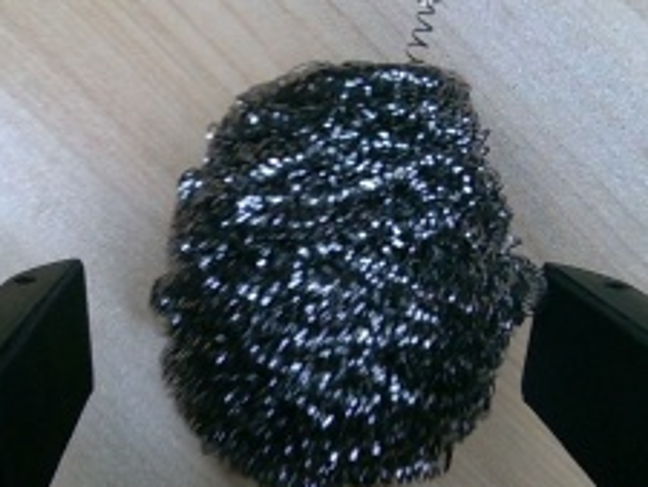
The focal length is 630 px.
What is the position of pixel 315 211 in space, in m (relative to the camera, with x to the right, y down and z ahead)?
(-0.001, -0.004, 0.082)

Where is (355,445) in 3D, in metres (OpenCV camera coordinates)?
(0.004, 0.027, 0.085)

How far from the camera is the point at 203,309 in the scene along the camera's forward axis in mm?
82

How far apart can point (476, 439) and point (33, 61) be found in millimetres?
117

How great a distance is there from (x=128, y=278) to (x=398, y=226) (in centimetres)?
6.5

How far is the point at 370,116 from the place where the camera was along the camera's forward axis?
85mm

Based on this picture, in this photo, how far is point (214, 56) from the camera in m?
0.122

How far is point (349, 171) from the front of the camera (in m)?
0.084

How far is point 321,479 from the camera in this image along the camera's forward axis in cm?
8.7

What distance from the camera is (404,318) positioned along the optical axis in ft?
0.269

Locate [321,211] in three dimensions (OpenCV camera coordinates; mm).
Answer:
(-1, -4, 82)

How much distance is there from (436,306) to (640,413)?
2.6 centimetres

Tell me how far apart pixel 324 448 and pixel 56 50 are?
93 mm

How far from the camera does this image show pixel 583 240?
0.126 m

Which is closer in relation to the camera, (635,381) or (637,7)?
(635,381)

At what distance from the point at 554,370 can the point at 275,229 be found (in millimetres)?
46

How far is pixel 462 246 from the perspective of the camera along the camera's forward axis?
8.6 cm

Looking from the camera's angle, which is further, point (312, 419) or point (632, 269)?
point (632, 269)

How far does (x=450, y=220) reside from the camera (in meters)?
0.086

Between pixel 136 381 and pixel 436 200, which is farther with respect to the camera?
pixel 136 381
